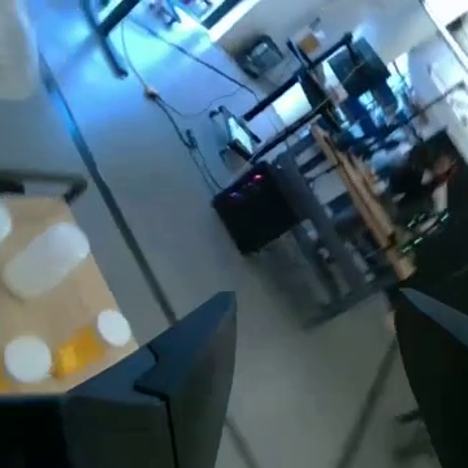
Operator question: how far should I jog the arm left/right and up/down to center on the white cap at x=27, y=355?
1. left by 0.16 metres / down by 0.09 metres
2. right by 0.16 metres / down by 0.09 metres
3. left by 0.16 metres / up by 0.09 metres
4. right by 0.16 metres / up by 0.09 metres
Answer:
1.
Along the approach direction, how far must the gripper still advance to reach the white cap at x=27, y=355?
1. 0.10 metres
2. 0.15 metres
Answer:
1.
